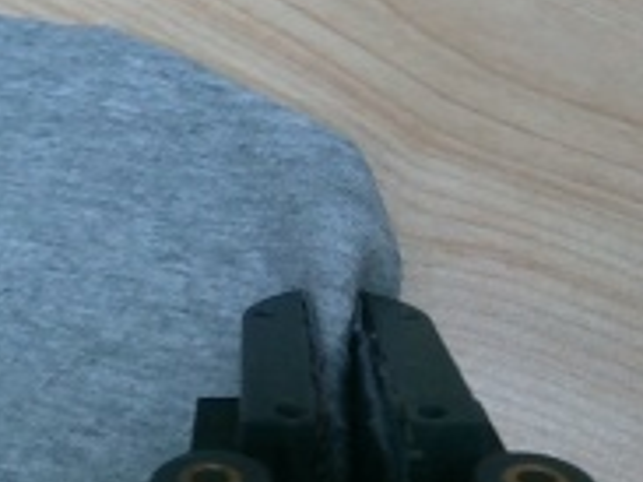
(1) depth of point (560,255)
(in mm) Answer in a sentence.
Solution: Relative to the camera, point (560,255) sits at a depth of 122mm.
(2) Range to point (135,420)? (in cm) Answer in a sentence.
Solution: Point (135,420) has a depth from the camera of 9cm.
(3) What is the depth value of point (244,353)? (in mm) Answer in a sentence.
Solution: The camera sees point (244,353) at a depth of 85mm.
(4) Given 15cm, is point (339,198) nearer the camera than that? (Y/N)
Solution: Y
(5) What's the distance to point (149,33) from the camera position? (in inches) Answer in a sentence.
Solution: From the viewpoint of this photo, point (149,33) is 5in away.
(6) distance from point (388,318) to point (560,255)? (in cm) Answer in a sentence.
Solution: The distance of point (388,318) from point (560,255) is about 4cm.
